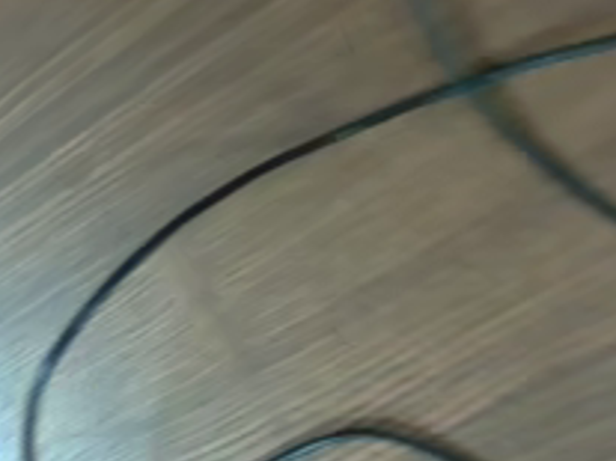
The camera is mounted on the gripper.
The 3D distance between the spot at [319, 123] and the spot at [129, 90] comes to 6.5 cm.
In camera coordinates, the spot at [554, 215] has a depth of 30.0 cm.
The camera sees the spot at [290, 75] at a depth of 31.2 cm.
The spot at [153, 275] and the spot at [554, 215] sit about 12.6 cm from each other.
